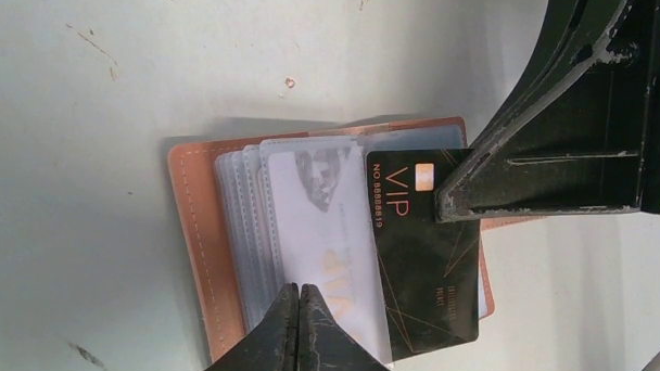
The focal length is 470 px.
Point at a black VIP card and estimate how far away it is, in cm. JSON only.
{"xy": [428, 250], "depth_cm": 19.5}
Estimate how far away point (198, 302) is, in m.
0.15
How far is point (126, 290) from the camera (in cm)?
13.8
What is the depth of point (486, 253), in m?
0.26
